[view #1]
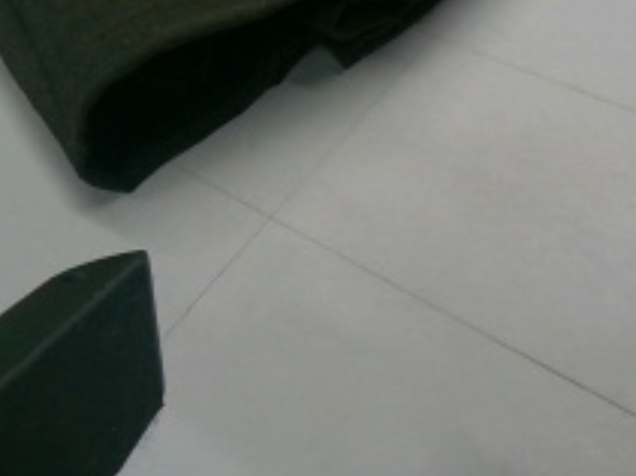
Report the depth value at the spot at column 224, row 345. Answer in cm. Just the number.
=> 18
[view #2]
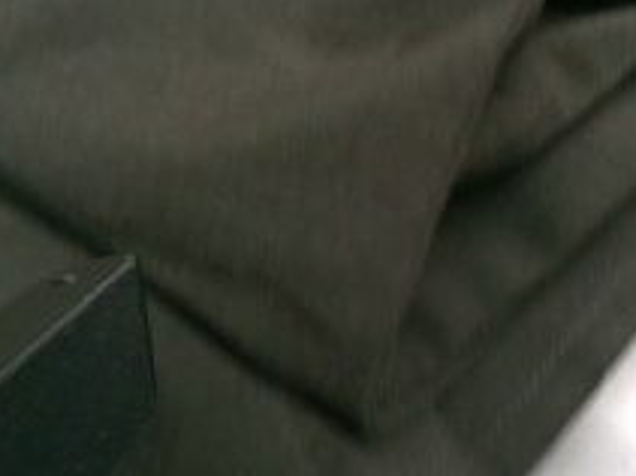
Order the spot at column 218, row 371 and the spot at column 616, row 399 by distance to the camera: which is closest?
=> spot at column 218, row 371
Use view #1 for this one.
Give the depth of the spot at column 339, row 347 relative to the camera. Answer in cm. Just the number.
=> 17
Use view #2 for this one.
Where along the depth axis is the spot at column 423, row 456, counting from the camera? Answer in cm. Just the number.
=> 10
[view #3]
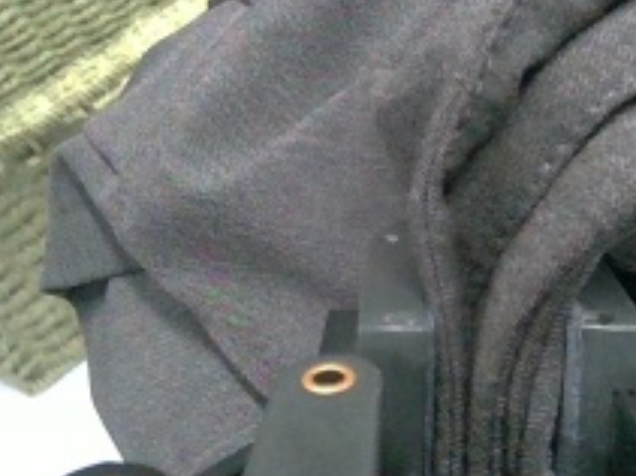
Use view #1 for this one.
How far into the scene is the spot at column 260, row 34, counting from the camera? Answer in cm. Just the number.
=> 22
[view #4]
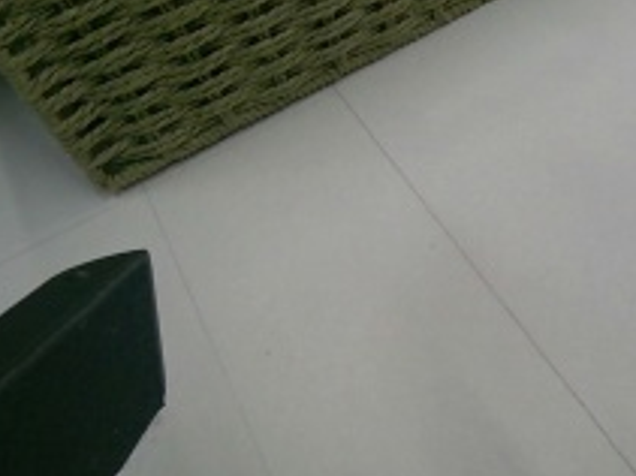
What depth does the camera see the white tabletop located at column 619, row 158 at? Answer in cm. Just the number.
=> 23
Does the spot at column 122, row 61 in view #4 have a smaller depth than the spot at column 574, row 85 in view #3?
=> Nope.
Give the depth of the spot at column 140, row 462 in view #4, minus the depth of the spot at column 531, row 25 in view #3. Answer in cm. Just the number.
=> 14
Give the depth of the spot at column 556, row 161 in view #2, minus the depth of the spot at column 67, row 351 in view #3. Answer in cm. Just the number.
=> -21
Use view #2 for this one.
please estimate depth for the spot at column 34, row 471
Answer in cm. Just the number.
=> 7
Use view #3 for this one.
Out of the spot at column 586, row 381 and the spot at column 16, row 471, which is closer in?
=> spot at column 586, row 381
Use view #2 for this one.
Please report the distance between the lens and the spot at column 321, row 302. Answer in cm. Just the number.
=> 11
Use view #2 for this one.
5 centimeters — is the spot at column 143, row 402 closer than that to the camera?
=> Nope.
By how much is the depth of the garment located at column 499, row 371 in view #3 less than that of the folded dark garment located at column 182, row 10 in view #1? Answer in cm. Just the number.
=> 12
